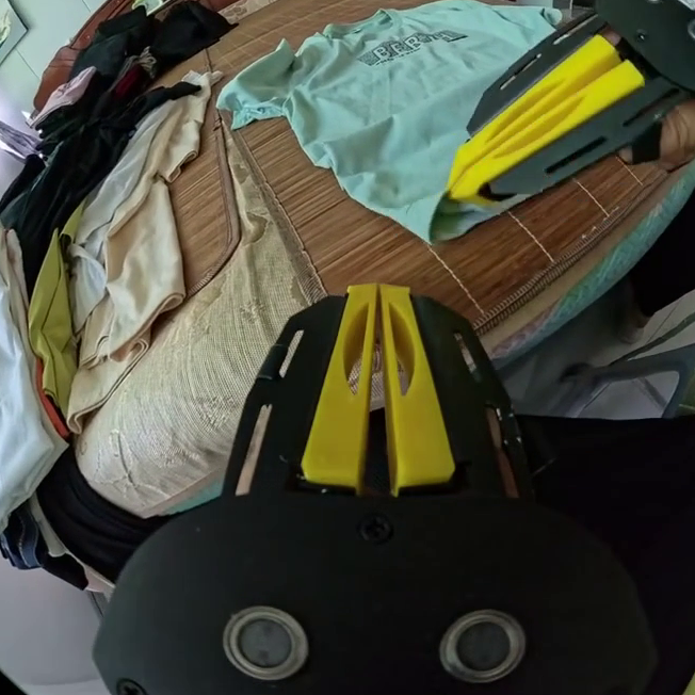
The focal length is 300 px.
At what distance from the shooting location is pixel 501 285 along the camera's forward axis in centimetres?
16.0

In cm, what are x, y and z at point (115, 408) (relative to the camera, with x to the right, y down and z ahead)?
(-19.9, 6.0, 21.7)

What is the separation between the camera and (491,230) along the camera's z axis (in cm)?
16.5

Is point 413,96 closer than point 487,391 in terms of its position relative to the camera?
No

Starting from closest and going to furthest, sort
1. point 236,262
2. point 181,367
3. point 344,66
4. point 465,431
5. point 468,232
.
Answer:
1. point 465,431
2. point 468,232
3. point 181,367
4. point 236,262
5. point 344,66

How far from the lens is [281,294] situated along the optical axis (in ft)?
0.657

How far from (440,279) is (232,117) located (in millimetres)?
457

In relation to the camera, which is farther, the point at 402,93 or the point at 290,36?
the point at 290,36

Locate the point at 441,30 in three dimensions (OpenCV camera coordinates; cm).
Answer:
(15.6, -55.2, 31.7)

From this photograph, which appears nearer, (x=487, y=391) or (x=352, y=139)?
(x=487, y=391)

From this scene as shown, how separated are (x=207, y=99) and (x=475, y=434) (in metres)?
0.705

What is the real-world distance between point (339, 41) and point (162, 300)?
0.519 m

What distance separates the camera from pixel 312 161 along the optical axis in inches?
10.80

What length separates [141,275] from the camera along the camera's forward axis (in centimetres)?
28.4

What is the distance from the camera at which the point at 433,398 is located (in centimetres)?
7.9

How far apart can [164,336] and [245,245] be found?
0.349ft

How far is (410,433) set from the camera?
72mm

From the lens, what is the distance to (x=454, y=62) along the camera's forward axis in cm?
27.3

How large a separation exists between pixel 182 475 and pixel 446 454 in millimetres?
227

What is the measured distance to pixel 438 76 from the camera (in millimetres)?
270

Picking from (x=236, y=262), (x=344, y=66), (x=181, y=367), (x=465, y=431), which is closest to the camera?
(x=465, y=431)

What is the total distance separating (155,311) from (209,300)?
0.058 m

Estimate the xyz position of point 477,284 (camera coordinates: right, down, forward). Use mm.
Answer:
(76, -36, 163)
